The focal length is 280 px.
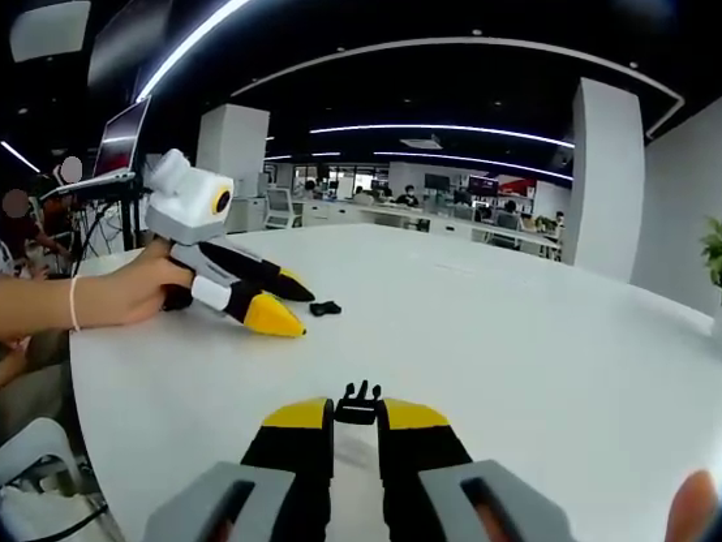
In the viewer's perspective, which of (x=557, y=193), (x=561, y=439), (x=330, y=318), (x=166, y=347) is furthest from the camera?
(x=557, y=193)

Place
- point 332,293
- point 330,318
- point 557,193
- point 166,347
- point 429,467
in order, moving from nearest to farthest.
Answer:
point 429,467 → point 166,347 → point 330,318 → point 332,293 → point 557,193

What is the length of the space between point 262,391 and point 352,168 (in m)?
5.309

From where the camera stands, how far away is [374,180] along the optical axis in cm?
500.4

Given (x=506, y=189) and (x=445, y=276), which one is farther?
(x=506, y=189)

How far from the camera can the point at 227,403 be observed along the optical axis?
13.3 cm

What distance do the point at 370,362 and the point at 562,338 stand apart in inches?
9.93

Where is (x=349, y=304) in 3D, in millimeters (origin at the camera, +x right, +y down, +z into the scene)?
(-12, 36, 293)

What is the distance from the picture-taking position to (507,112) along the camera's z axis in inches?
120.45

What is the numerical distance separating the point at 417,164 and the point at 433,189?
1.962 feet

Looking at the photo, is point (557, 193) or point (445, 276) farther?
point (557, 193)

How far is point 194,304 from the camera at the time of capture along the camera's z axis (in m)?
0.246

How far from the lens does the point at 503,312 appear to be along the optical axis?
323 millimetres

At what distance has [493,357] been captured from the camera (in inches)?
8.57

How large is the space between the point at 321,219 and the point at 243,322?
2.814 metres

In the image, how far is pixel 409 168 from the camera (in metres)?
4.994

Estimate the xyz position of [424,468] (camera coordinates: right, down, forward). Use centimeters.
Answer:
(1.9, 5.7, 6.3)

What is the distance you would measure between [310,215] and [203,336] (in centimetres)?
290.3

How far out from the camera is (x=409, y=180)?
500.6cm

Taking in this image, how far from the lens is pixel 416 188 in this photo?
503.4 centimetres

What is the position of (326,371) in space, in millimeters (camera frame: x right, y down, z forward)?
(-24, 69, 177)

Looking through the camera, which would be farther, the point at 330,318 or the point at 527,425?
the point at 330,318

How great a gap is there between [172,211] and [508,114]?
14.207 ft
